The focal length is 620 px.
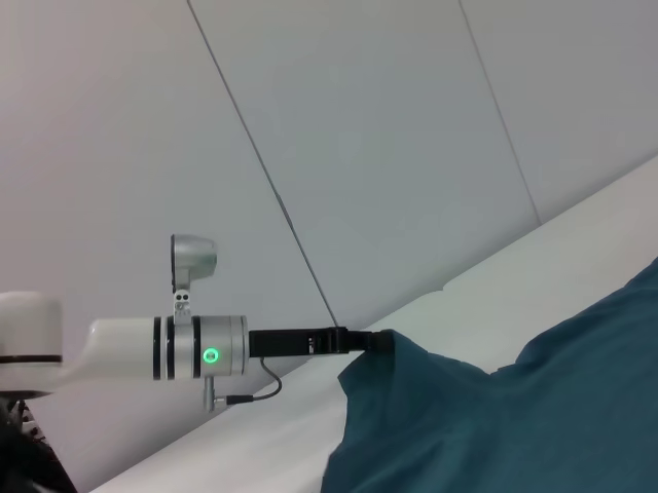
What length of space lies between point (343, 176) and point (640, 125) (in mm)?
546

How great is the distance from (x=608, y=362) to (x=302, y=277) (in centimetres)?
45.4

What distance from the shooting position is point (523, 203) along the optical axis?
1.004 metres

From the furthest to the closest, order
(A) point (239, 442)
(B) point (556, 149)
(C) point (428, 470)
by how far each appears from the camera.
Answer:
(B) point (556, 149) > (A) point (239, 442) > (C) point (428, 470)

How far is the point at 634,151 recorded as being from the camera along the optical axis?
107.0 centimetres

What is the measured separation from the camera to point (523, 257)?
35.10 inches

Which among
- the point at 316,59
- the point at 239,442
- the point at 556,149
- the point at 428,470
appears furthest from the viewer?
the point at 556,149

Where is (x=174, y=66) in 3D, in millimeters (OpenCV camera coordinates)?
(-201, -229, 784)

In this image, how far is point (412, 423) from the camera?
0.555 metres

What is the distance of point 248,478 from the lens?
0.637 m

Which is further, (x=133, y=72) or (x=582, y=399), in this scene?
(x=133, y=72)

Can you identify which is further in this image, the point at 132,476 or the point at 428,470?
the point at 132,476

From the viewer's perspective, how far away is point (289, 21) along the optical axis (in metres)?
0.830

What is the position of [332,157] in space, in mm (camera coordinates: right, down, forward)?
(-3, -129, 877)

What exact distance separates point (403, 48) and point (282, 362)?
1.573ft

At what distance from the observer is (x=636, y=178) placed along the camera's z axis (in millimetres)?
1005

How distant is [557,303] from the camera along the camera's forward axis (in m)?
0.703

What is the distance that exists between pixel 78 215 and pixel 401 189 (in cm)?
44.2

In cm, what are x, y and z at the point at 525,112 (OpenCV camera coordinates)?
(30.0, -21.5, 98.5)

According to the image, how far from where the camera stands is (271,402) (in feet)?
2.616

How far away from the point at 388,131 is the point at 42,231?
0.477 m

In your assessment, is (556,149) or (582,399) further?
(556,149)

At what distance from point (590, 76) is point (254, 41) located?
55.8 centimetres
